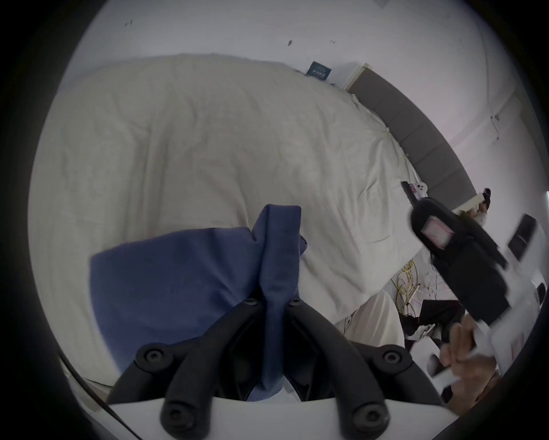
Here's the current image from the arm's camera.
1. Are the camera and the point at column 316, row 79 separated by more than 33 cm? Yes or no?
Yes
